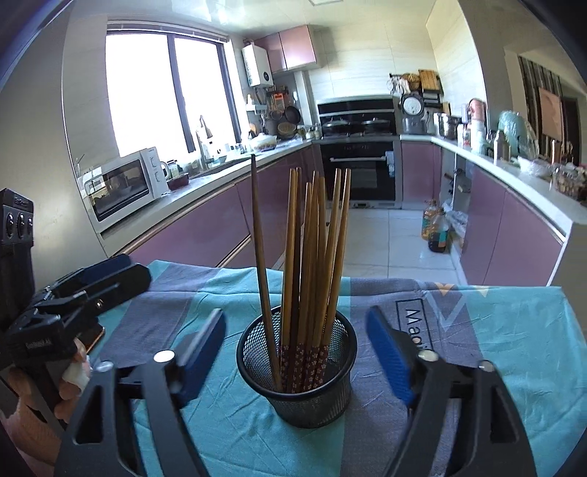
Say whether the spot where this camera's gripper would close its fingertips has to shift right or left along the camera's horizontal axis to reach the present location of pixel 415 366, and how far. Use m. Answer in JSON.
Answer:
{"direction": "right", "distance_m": 0.045}

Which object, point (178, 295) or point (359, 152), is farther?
point (359, 152)

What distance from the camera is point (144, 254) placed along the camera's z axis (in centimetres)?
63.7

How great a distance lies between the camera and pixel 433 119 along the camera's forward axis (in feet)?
5.584

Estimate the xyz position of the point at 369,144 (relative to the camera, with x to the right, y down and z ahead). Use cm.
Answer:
(70.7, -104.1, 187.8)

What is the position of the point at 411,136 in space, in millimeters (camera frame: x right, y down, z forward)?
(1071, -1083, 1677)

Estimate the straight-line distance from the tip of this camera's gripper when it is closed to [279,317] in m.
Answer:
0.059

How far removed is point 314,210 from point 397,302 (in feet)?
0.589

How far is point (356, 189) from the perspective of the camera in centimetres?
219.9

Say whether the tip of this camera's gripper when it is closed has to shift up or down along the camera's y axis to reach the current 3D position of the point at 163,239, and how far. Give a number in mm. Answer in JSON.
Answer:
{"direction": "up", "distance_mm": 87}

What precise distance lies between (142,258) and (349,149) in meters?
1.991

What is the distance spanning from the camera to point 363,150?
193.8 centimetres

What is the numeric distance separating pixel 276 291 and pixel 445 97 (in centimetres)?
267.4

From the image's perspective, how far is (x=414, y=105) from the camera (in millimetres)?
1699

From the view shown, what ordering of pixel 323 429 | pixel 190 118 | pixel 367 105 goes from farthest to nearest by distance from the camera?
pixel 367 105 > pixel 190 118 > pixel 323 429

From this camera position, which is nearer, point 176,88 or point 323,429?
point 323,429

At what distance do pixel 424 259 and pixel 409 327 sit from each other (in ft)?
4.642

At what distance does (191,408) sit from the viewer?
0.189 metres

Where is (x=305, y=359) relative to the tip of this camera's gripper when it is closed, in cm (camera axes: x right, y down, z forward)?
(0.7, 4.8, 3.8)

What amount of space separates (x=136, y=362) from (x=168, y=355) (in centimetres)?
28.1

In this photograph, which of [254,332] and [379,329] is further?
[254,332]

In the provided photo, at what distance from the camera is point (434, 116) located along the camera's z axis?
1.571 metres

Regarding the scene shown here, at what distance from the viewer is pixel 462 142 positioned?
116.2 cm

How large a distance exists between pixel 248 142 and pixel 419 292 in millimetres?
2123

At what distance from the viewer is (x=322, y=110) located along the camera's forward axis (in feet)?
7.142

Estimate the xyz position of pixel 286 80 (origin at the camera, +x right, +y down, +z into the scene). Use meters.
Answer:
(-0.105, -2.079, 2.107)

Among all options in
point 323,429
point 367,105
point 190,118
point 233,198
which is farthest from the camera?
point 367,105
